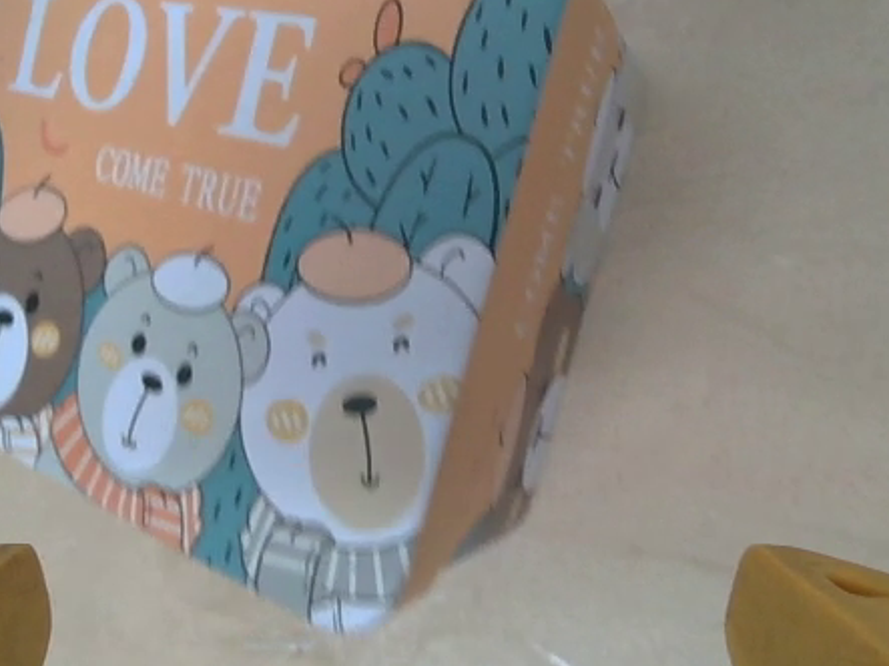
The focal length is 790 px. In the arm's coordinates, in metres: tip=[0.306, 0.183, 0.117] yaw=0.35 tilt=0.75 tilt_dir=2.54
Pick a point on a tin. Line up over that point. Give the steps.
Tin: pixel (245, 223)
Spot straight below the gripper: (600, 489)
Offset right in the picture ≈ -0.046 m
Offset up in the picture ≈ 0.054 m
Picture right, in the arm's axes = (cos(yaw), sin(yaw)) = (cos(0.35), sin(0.35)) = (0.939, 0.343)
Picture up, in the arm's axes = (-sin(yaw), cos(yaw)) = (-0.343, 0.939)
Move = offset right × picture right + offset up × picture up = -0.046 × (0.939, 0.343) + 0.054 × (-0.343, 0.939) = (-0.062, 0.035) m
Target = tip + move = (0.306, 0.183) + (-0.062, 0.035) = (0.244, 0.218) m
Distance to move = √((-0.062)² + 0.035²) = 0.071 m
Already lined up (within 0.02 m)? 0.071 ≥ 0.02, so no
